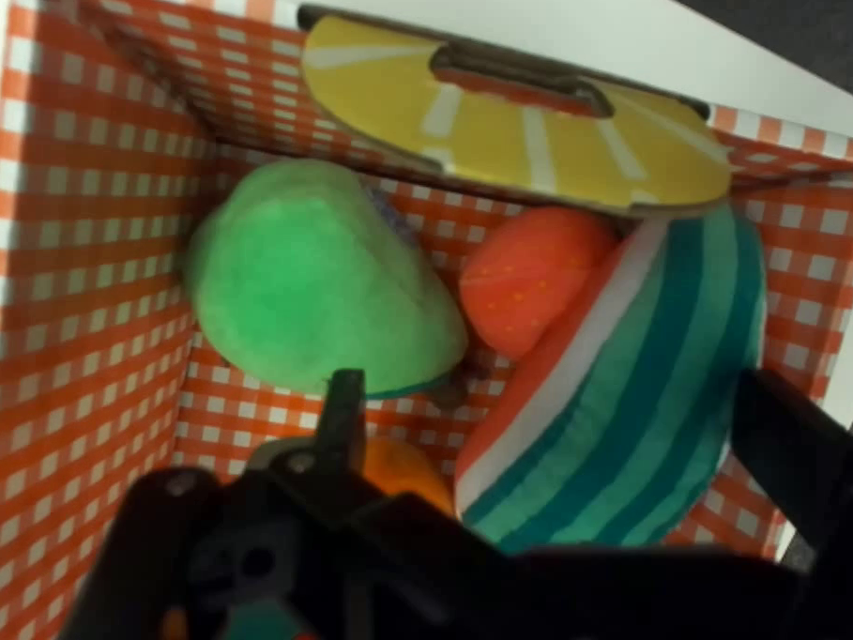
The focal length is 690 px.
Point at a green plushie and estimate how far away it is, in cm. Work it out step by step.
Location: (317, 291)
Endpoints: (231, 196), (398, 394)
Apparent size = √((398 − 231)² + (394 − 196)²) = 259 px
Actual size ≈ 7.0 cm
Distance = focal length × actual size ÷ apparent size = 690 × 7.0 ÷ 259 = 18.6 cm
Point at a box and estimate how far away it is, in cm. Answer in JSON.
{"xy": [154, 97], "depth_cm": 16.4}
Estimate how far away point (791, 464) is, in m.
0.135
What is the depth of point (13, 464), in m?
0.144
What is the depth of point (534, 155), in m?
0.112
